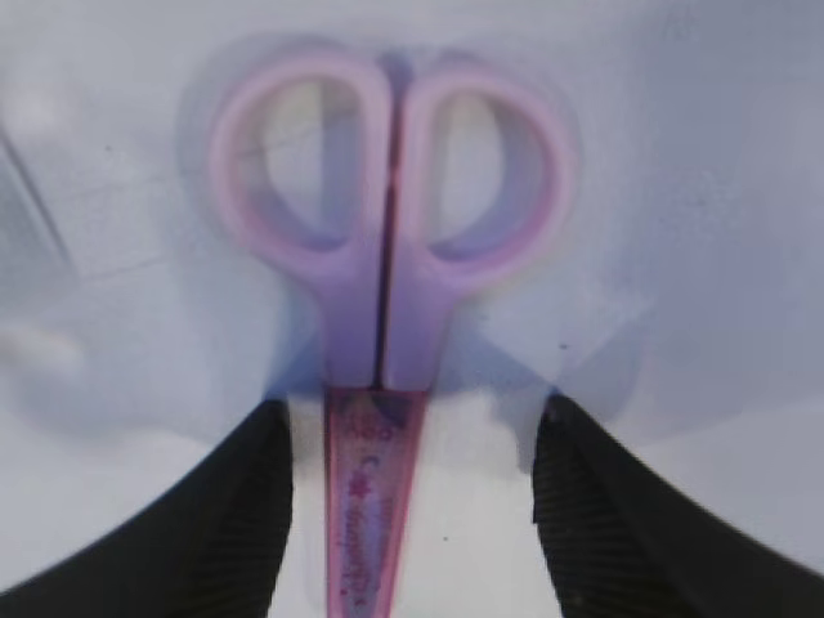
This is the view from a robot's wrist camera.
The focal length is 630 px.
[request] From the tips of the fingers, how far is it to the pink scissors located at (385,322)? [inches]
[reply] 1.0
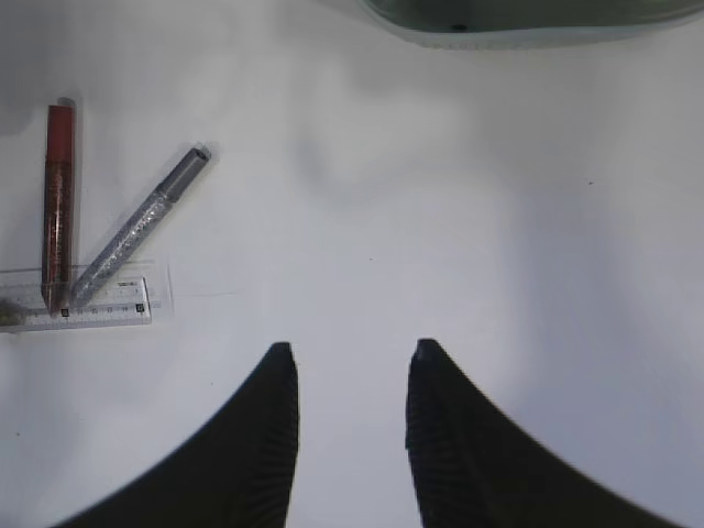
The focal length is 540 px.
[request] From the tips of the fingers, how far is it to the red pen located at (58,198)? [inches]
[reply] 10.9
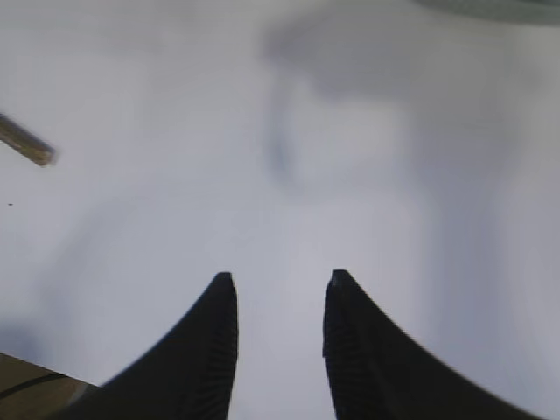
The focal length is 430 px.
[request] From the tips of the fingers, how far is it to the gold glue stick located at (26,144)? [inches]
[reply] 12.4
